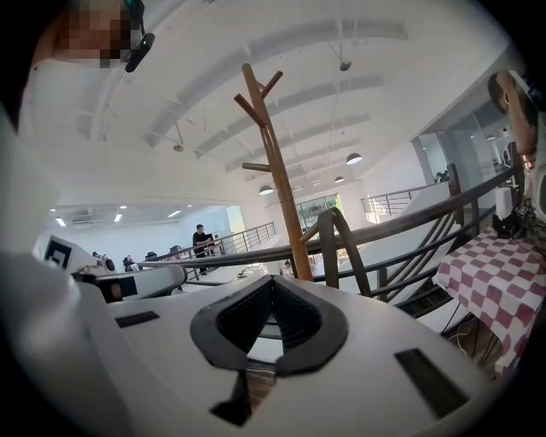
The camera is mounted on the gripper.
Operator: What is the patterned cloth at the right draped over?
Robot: A table.
Operator: Tell me how far into the scene the spot at pixel column 212, row 176 sits, measured from the camera. Use metres.
Robot: 4.35 metres
Operator: which is deeper the spot at pixel column 229, row 305 or the spot at pixel column 174, row 170
Robot: the spot at pixel column 174, row 170
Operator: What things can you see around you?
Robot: I can see a wooden coat rack, curved railings, a checkered cloth, hanging lamps and a few people.
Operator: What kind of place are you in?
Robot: I'm in a bright indoor space with white walls, a high white ceiling and an upper level with railings.
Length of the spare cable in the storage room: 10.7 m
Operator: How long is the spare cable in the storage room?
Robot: The spare cable in the storage room is 10.7 m long.
Operator: What distance is the coat rack located at column 278, row 171 from the camera at (metres)?
Robot: 0.27 metres
